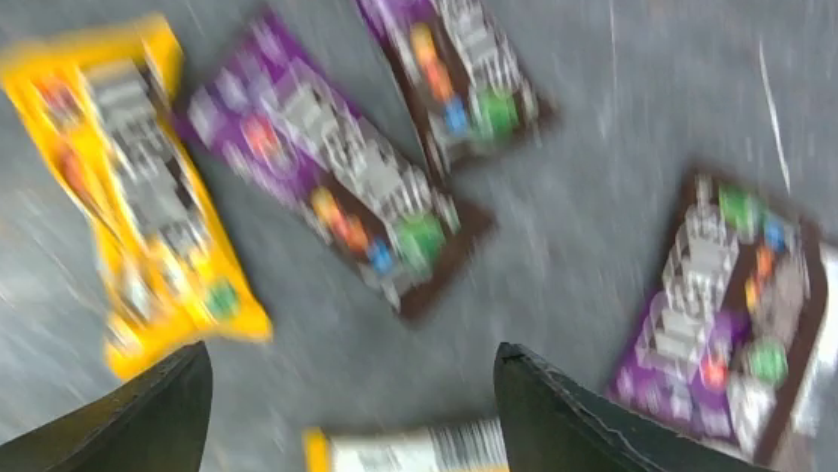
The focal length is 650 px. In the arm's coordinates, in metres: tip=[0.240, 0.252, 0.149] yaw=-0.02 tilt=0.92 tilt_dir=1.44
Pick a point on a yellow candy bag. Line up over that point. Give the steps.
Yellow candy bag: at (88, 82)
Going straight down, the gripper lands at: (308, 331)
Error right in the image ≈ -0.084 m
Error up in the image ≈ 0.094 m
Image right, in the arm's axes = (cos(yaw), sin(yaw)) = (cos(-0.02), sin(-0.02)) = (1.000, -0.020)
Image up, in the arm's axes = (-sin(yaw), cos(yaw)) = (0.020, 1.000)
Move = error right · image right + error up · image up = -0.084 · (1.000, -0.020) + 0.094 · (0.020, 1.000) = (-0.082, 0.096) m
New position = tip + move = (0.240, 0.252) + (-0.082, 0.096) = (0.158, 0.348) m
Distance to move = √((-0.082)² + 0.096²) = 0.126 m
Lined up before the move (within 0.02 m)? 0.126 ≥ 0.02, so no
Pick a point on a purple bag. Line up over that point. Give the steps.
Purple bag: at (480, 107)
Going straight down, the gripper lands at: (308, 331)
Error right in the image ≈ 0.069 m
Error up in the image ≈ 0.093 m
Image right, in the arm's axes = (cos(yaw), sin(yaw)) = (cos(-0.02), sin(-0.02)) = (1.000, -0.020)
Image up, in the arm's axes = (-sin(yaw), cos(yaw)) = (0.020, 1.000)
Move = error right · image right + error up · image up = 0.069 · (1.000, -0.020) + 0.093 · (0.020, 1.000) = (0.071, 0.092) m
New position = tip + move = (0.240, 0.252) + (0.071, 0.092) = (0.311, 0.344) m
Distance to move = √(0.071² + 0.092²) = 0.116 m
Lined up before the move (within 0.02 m)? 0.116 ≥ 0.02, so no
